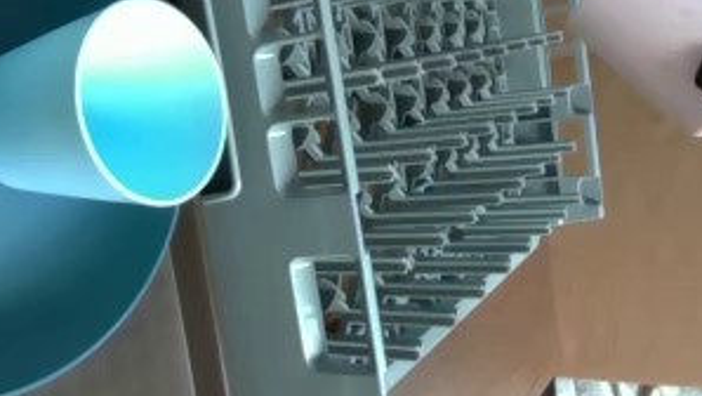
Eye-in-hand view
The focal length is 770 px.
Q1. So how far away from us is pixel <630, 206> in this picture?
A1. about 923 millimeters

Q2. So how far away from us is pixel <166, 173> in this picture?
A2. about 300 millimeters

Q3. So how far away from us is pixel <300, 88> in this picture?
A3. about 385 millimeters

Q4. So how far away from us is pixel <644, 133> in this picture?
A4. about 900 millimeters

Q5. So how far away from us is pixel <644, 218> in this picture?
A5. about 918 millimeters

